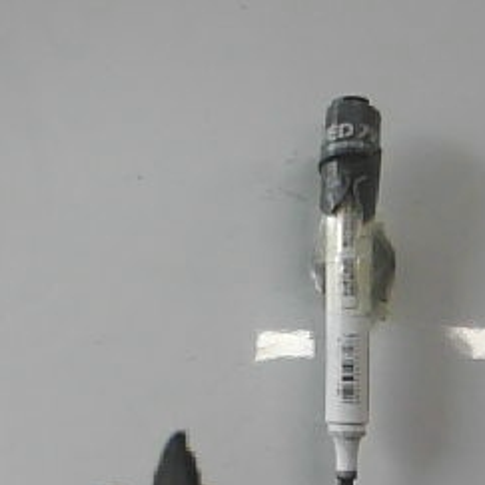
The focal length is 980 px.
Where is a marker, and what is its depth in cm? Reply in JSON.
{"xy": [356, 254], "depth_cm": 30.9}
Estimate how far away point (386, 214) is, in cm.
35.9
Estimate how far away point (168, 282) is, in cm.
35.9
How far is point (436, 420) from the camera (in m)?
0.351
